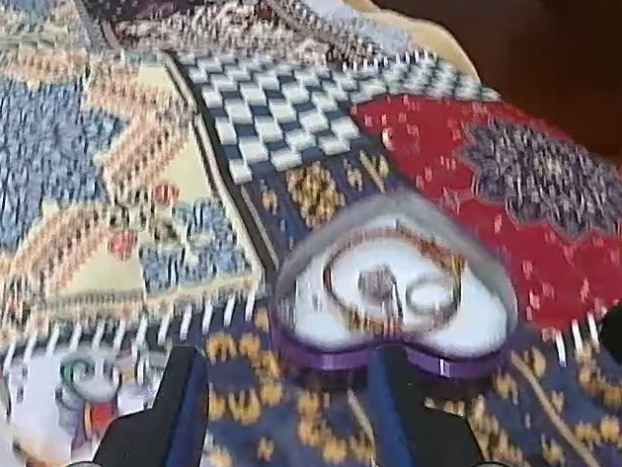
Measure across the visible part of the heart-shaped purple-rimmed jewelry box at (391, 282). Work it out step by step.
True size ≈ 9.7 cm
Edge pixels: (278, 277), (511, 288)
Size in pixels = √((511 − 278)² + (288 − 277)²) = 233 px
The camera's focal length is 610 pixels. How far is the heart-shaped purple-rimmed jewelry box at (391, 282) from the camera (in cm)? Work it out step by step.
Distance = focal length × true size / size in pixels = 610 × 9.7 / 233 = 25.4 cm
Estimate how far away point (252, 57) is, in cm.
43.2
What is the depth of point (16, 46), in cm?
43.0
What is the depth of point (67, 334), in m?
0.240
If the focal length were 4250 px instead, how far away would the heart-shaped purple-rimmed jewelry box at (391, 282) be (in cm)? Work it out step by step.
Distance = focal length × true size / size in pixels = 4250 × 9.7 / 233 = 176.9 cm
